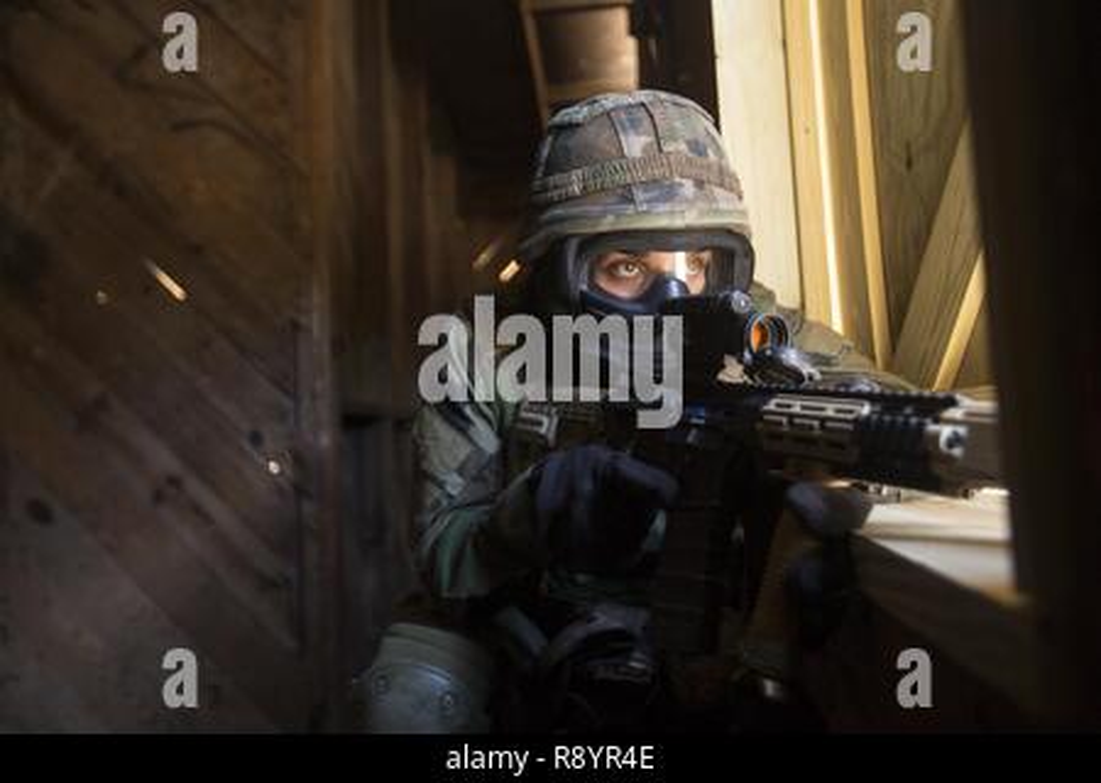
Q1. Tell me the distance from the camera to the assault rifle. Measure in cm.
A1. 153 cm, roughly.

Q2. The assault rifle seen at column 781, row 446 to the black tactical glove seen at column 825, row 561, how far? Measure in cm.
A2. They're about 16 cm apart.

Q3. Estimate depth: the camouflage helmet. Measure in cm.
A3. Roughly 203 cm from the viewpoint.

Q4. how far away is the spot at column 884, row 463 from the camera in this shot
Measure in cm.
A4. Somewhere near 139 cm.

Q5. How far from the camera would you say the wooden plank seen at column 945, row 282 is? Measure in cm.
A5. Approximately 188 cm.

Q6. Straight-line distance, the wooden plank seen at column 945, row 282 to the spot at column 588, row 206? Measure in cm.
A6. 50 cm or so.

Q7. Given the spot at column 693, row 196 and the black tactical glove seen at column 825, row 561, return the one farther from the camera.
A7. That's the spot at column 693, row 196.

Q8. Depth of the spot at column 588, row 206 from the viewer? Measure in cm.
A8. Its depth is about 203 cm.

